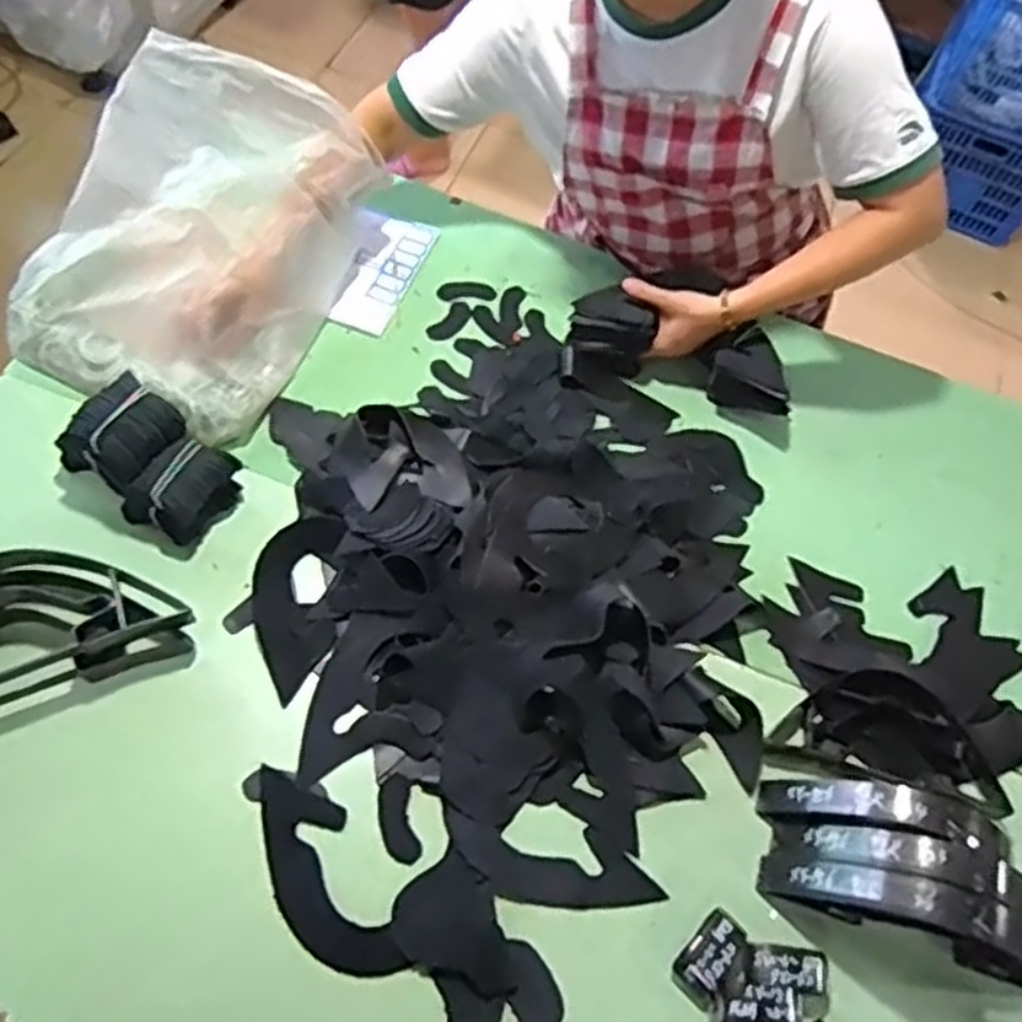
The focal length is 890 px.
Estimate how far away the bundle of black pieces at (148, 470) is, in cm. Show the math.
Opposite edges: (82, 405), (219, 520)
Physical size ≈ 17.7 cm
Size in the image = √((219 - 82)² + (520 - 405)²) = 179 px
Depth = focal length × physical size / size in the image = 890 × 17.7 / 179 = 88.0 cm
